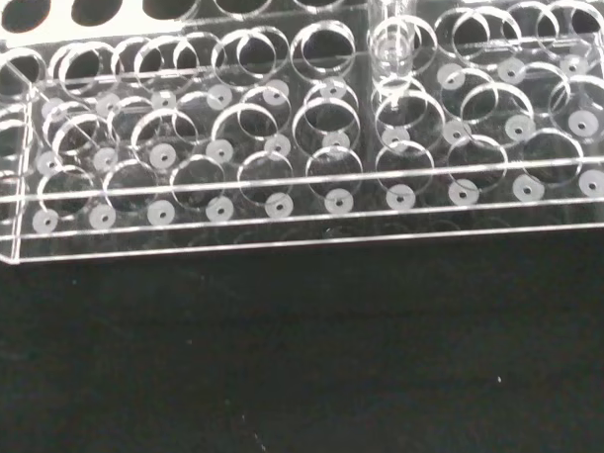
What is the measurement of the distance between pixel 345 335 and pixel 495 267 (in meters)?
0.061

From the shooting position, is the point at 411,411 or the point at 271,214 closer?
the point at 411,411

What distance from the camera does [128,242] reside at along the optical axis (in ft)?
0.799

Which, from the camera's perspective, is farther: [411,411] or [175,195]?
[175,195]

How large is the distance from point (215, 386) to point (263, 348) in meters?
0.022

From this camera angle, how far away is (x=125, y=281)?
0.789 feet

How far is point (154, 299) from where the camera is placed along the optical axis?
0.237m

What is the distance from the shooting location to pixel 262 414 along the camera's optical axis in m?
0.220

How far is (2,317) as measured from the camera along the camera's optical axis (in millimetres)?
242

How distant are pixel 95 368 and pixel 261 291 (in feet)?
0.227

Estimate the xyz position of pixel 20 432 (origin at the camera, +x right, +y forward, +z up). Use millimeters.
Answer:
(-105, 228, -77)

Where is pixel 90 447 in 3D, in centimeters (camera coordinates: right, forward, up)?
(-7.7, 22.4, -8.1)

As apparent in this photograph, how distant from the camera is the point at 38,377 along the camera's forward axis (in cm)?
23.4

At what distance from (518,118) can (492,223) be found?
43mm

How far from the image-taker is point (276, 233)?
23.8cm

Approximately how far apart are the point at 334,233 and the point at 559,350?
0.091m

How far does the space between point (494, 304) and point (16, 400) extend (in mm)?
183

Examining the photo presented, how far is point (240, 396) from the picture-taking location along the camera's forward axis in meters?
0.223

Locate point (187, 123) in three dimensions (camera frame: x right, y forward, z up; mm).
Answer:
(-47, 250, 43)

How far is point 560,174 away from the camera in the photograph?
22.9 cm
